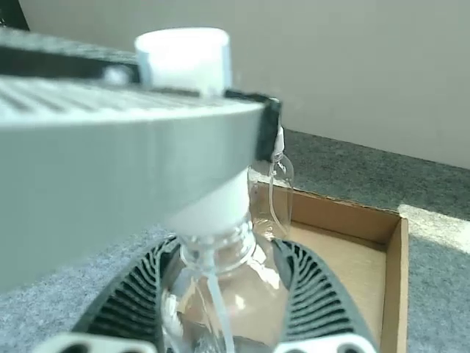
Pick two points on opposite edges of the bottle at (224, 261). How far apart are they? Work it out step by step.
True size ≈ 3.6 cm
Edge pixels: (171, 261), (285, 261)
Apparent size = 285 - 171 = 114 px
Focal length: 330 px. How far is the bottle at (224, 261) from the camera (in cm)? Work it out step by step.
Distance = focal length * true size / apparent size = 330 * 3.6 / 114 = 10.4 cm
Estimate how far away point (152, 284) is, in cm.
9.4
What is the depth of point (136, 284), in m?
0.09
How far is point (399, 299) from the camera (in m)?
0.24
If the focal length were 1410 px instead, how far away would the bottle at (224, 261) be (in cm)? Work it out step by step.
Distance = focal length * true size / apparent size = 1410 * 3.6 / 114 = 44.5 cm
